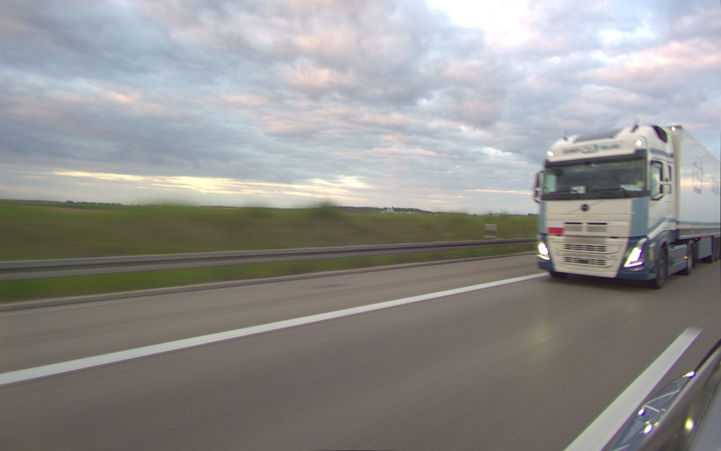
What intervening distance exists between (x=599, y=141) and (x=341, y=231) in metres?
8.41

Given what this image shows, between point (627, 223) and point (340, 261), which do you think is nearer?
point (627, 223)

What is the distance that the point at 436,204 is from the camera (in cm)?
2026

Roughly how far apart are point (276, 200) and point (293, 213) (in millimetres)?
766

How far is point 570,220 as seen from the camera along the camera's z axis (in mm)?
9314

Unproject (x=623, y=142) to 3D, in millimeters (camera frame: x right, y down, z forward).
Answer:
(6245, -1765, 8673)

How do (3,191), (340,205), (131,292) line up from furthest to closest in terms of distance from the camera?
(340,205)
(3,191)
(131,292)

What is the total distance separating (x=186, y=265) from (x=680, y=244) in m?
12.6

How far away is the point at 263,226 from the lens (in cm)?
1224

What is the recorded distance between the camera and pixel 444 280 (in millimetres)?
9359

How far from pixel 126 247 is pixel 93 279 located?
1.96 metres

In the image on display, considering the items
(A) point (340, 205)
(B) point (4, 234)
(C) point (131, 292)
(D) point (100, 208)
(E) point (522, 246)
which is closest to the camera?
(C) point (131, 292)

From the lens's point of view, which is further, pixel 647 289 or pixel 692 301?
pixel 647 289

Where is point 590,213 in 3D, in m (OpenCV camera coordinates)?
(5.64, -0.17, 8.94)

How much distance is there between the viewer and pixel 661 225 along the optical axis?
842cm

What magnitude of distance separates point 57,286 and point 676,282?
13.9m

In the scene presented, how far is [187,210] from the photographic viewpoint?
1122 centimetres

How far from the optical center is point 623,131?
8936mm

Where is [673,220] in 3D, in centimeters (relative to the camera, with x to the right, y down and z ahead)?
(803, -3, 940)

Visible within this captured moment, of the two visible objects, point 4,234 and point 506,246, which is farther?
point 506,246

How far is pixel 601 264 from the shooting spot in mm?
8793

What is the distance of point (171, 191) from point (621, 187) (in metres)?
11.5

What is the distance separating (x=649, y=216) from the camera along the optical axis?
8.14 metres
